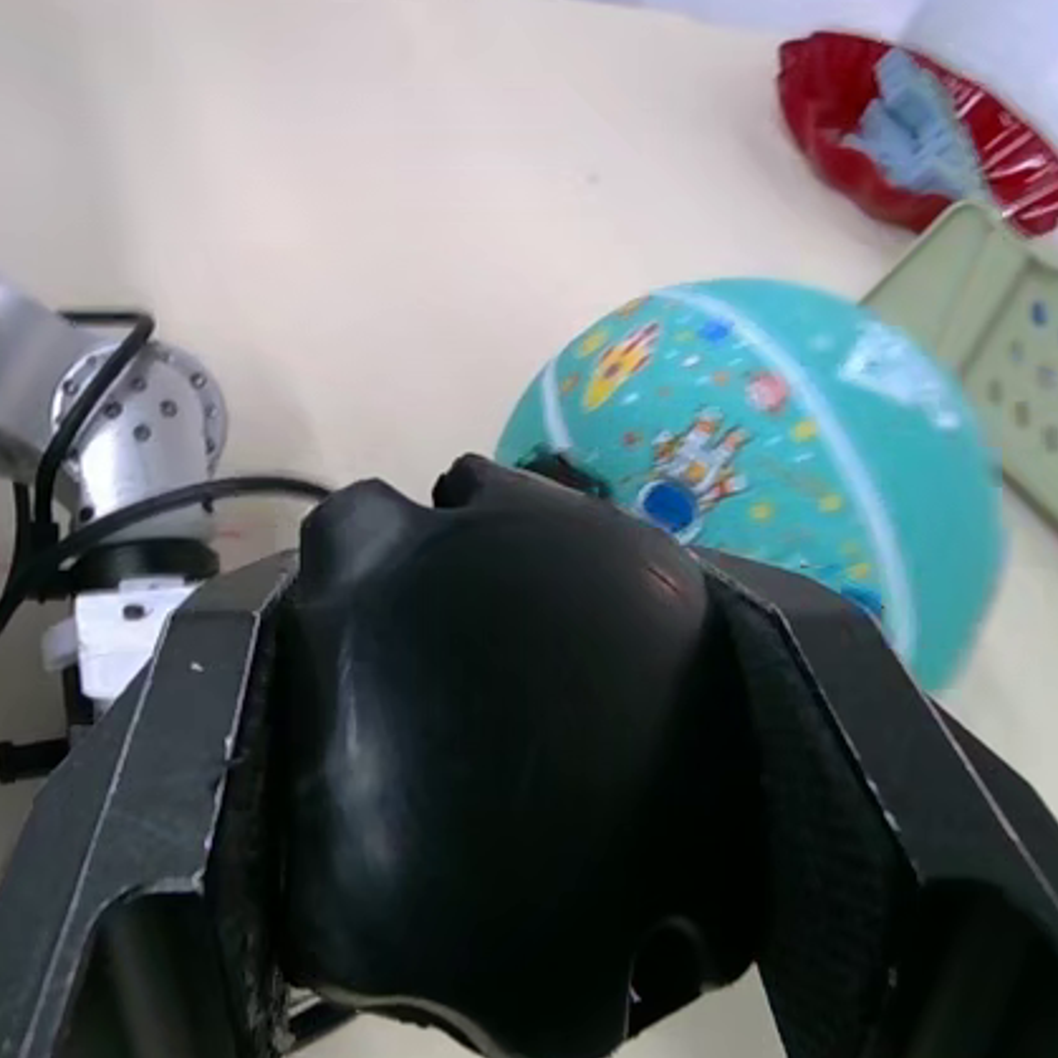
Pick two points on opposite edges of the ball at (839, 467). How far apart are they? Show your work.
Physical size ≈ 14.6 cm
Endpoints: (584, 332), (1003, 555)
Apparent size = √((1003 - 584)² + (555 - 332)²) = 475 px
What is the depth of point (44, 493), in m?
0.312
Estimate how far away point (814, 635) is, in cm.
7.1
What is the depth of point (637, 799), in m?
0.070
